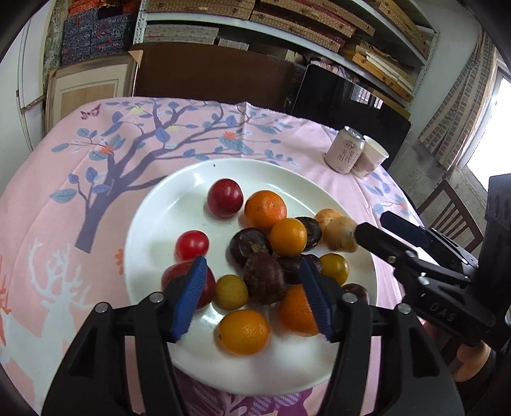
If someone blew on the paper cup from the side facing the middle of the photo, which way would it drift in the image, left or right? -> right
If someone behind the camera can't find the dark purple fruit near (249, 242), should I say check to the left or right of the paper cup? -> left
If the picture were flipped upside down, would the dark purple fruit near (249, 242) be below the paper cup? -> no
